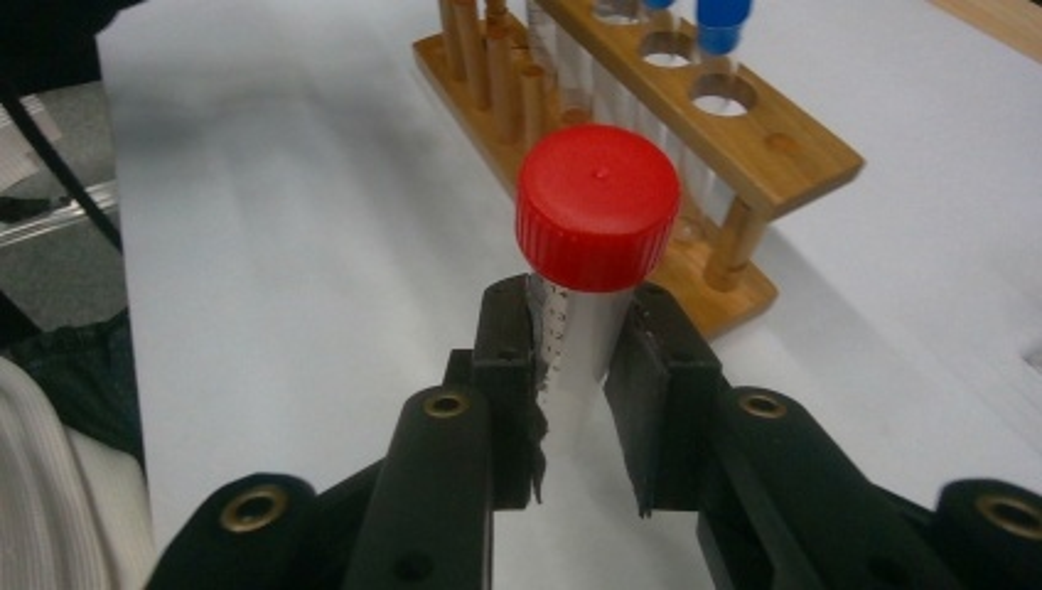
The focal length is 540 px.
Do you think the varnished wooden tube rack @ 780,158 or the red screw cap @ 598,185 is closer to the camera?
The red screw cap.

